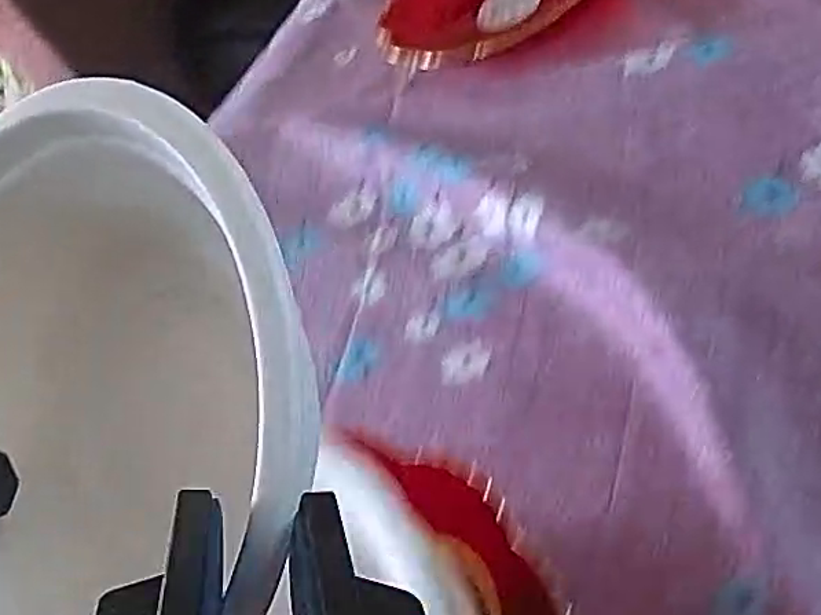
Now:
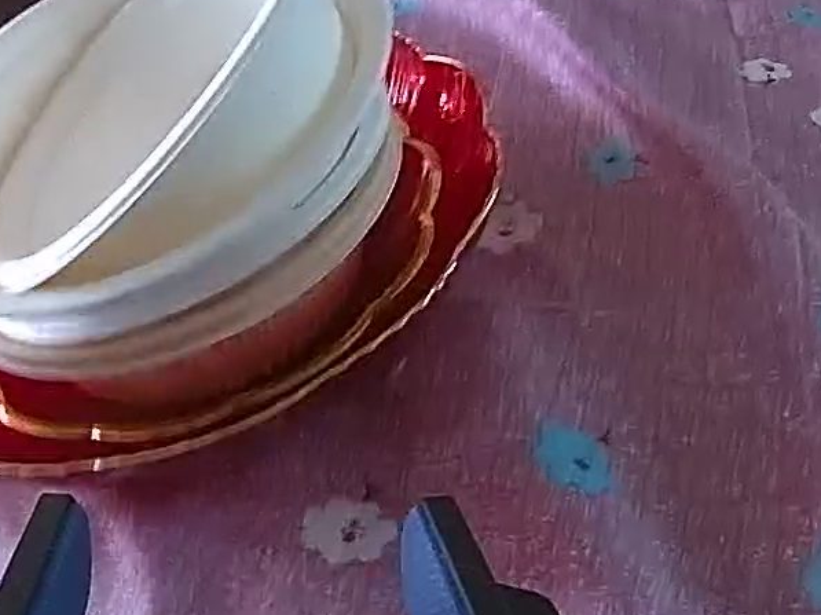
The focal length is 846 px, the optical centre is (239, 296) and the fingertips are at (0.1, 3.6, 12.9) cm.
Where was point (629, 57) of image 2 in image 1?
[779, 425]
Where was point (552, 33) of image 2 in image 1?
[688, 392]
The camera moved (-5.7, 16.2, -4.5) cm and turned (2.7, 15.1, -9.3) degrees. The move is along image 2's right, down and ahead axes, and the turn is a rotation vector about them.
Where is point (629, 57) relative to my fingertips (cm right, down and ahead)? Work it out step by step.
Match in image 1: (779, 425)
Lens distortion: too large to triangulate
Estimated depth ~ 29.0 cm
Right of the camera ~ 15.0 cm
Down from the camera ~ -9.2 cm
From the fingertips = (right, down, depth) - fingertips = (15.0, -9.2, 29.0) - (0.1, 3.6, 12.9) = (14.9, -12.8, 16.1) cm
Would closing now pinch that exact spot? no
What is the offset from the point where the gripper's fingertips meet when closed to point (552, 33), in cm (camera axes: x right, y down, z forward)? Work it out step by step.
Match in image 1: (688, 392)
Lens distortion: too large to triangulate
Estimated depth ~ 31.0 cm
Right of the camera ~ 12.5 cm
Down from the camera ~ -10.5 cm
From the fingertips = (right, down, depth) - fingertips = (12.5, -10.5, 31.0) - (0.1, 3.6, 12.9) = (12.4, -14.1, 18.1) cm
Would closing now pinch that exact spot? no
